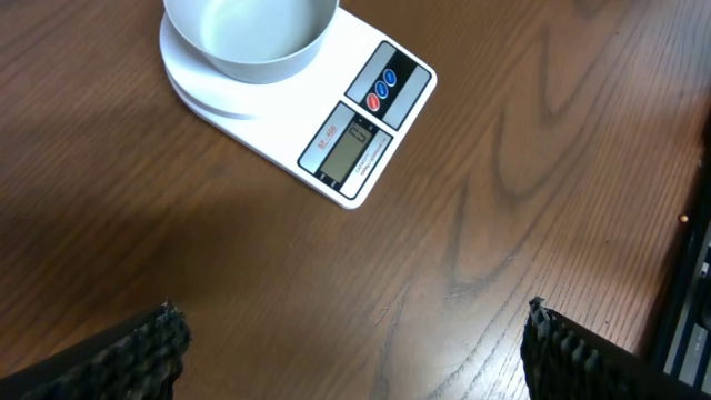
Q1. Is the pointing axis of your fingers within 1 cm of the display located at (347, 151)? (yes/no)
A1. no

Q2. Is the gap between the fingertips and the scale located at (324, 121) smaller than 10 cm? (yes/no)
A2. no

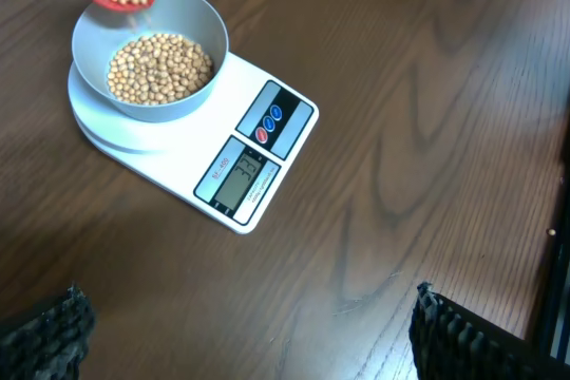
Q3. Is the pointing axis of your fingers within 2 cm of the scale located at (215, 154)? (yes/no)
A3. no

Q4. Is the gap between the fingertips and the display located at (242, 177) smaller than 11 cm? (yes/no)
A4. no

